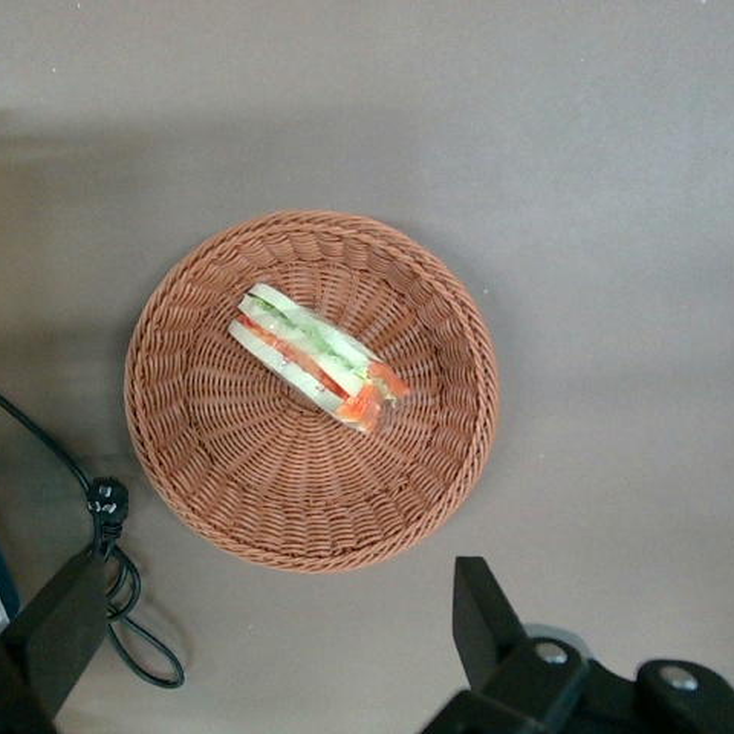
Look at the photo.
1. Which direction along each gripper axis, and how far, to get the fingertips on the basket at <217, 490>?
left 0.083 m, down 0.107 m, forward 0.345 m
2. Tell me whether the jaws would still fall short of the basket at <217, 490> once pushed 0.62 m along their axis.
no
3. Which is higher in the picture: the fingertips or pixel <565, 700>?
the fingertips
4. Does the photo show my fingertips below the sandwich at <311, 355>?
yes
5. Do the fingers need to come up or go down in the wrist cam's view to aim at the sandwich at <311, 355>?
up
